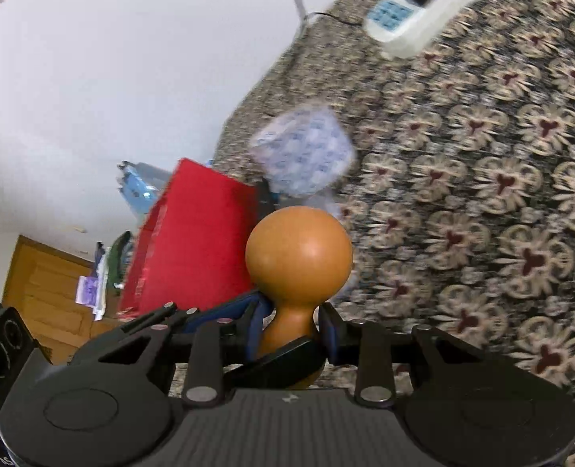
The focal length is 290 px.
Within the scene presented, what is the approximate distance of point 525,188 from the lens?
13.1 cm

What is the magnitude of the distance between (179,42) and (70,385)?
0.749 m

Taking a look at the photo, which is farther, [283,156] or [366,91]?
[366,91]

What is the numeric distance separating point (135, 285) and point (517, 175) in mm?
591

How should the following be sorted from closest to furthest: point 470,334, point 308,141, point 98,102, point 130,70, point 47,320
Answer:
point 470,334 → point 308,141 → point 130,70 → point 98,102 → point 47,320

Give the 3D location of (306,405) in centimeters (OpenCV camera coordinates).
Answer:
(0.4, 3.5, 5.3)

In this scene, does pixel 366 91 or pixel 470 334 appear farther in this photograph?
pixel 366 91

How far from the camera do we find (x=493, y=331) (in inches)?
4.95

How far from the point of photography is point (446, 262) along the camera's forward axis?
166mm

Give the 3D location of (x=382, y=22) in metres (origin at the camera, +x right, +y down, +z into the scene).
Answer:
(0.100, -0.226, 0.245)

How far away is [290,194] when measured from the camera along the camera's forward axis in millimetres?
268

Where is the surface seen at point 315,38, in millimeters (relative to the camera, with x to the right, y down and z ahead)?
(52, -375, 479)

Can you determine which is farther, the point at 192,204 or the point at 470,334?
the point at 192,204

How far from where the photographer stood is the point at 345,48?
0.365 m

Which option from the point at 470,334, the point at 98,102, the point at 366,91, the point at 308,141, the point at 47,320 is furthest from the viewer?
the point at 47,320

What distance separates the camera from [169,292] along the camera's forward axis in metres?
0.294

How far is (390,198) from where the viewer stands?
22.3cm

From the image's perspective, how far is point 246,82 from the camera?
689 millimetres

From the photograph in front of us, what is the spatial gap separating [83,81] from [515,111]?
0.992m

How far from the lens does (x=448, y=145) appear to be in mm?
187

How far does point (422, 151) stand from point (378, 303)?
121mm

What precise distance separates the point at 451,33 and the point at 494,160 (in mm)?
151

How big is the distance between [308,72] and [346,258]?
1.380 ft
